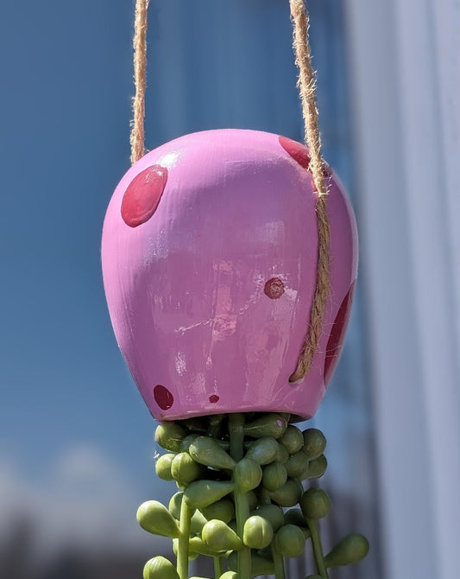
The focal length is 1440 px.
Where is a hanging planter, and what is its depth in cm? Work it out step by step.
Pixel: (223, 275)
Endpoints: (218, 132), (229, 410)
Size in the image = √((229 - 218)² + (410 - 132)²) = 278 px
Actual size ≈ 7.1 cm
Depth = focal length · actual size / size in the image = 1440 · 7.1 / 278 = 36.8 cm
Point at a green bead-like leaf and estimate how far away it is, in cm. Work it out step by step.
Pixel: (206, 493)
Endpoints: (184, 498), (234, 485)
Size in the image = √((234 - 184)² + (498 - 485)²) = 52 px
Actual size ≈ 1.3 cm
Depth = focal length · actual size / size in the image = 1440 · 1.3 / 52 = 36.0 cm
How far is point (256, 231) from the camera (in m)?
0.365
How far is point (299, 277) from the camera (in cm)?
36.8
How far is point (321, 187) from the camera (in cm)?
37.5
